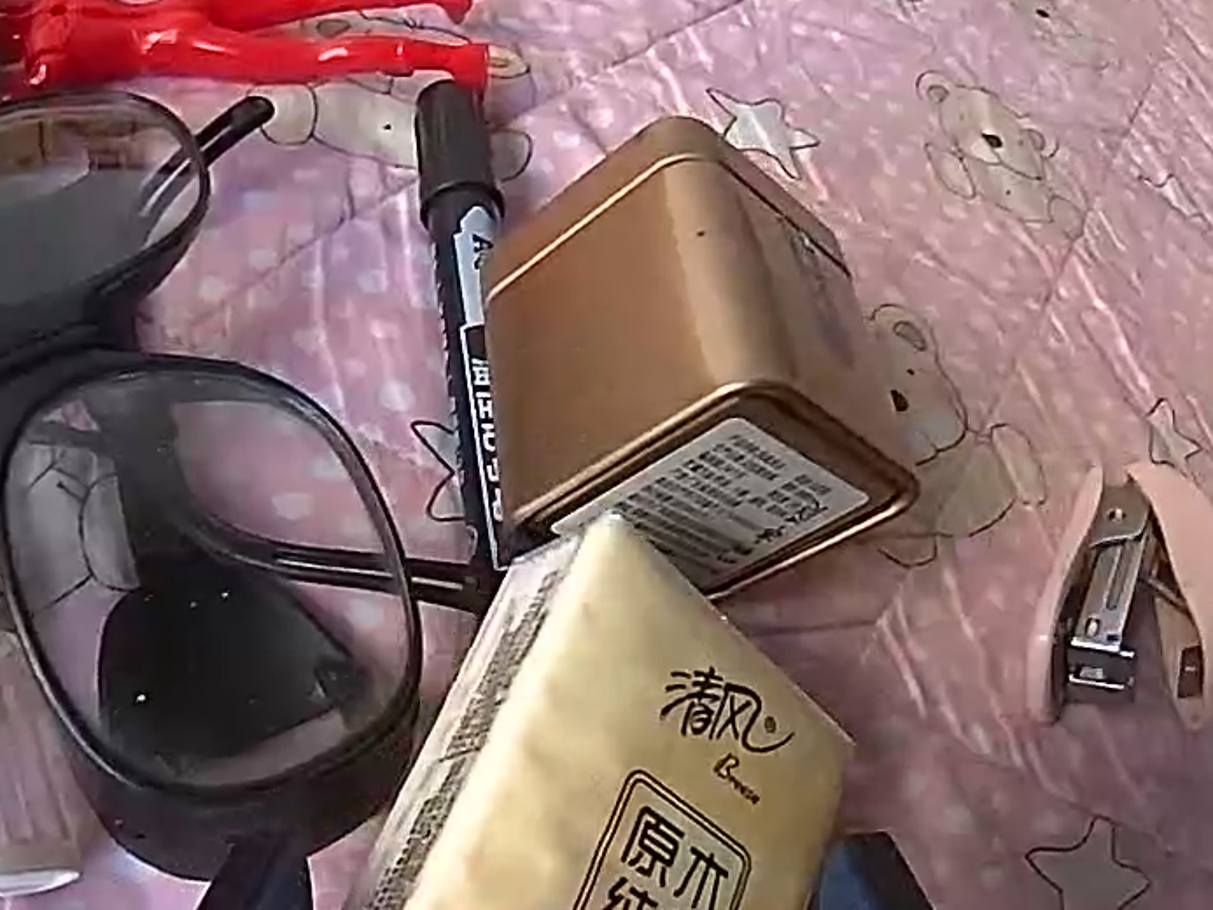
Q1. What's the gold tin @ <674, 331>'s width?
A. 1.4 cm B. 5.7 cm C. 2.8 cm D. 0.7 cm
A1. B

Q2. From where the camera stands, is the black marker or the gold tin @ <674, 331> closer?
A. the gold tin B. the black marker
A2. A

